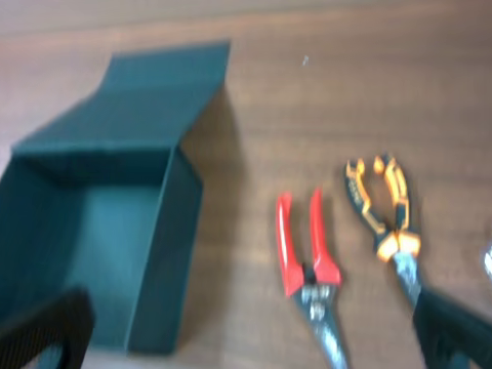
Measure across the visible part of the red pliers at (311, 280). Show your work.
Physical size: about 5.0 cm
Edge pixels: (284, 285), (340, 276)
Size in the image = sqrt((340 - 284)^2 + (285 - 276)^2) = 57 px
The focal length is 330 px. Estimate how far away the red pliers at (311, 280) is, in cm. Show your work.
Depth = focal length * physical size / size in the image = 330 * 5.0 / 57 = 28.9 cm
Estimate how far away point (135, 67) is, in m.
0.510
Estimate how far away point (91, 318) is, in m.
0.095
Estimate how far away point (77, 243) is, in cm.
37.7
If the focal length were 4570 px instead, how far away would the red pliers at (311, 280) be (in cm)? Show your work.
Depth = focal length * physical size / size in the image = 4570 * 5.0 / 57 = 400.9 cm
